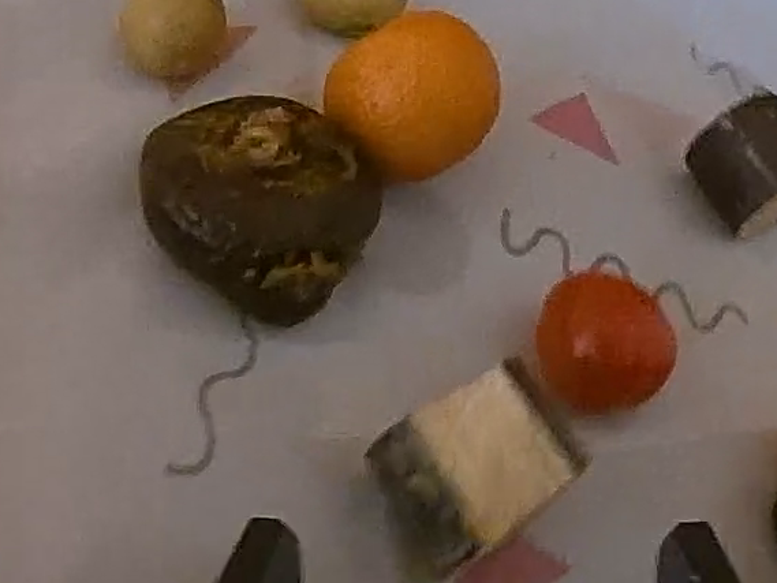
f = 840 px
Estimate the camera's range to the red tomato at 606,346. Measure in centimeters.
Maybe 16.2 centimeters.
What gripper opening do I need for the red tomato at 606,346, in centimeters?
I'd estimate 2.8 centimeters.
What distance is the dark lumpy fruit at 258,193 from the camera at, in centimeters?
About 14.4 centimeters.
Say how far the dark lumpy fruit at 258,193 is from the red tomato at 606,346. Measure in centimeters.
approx 7.2 centimeters
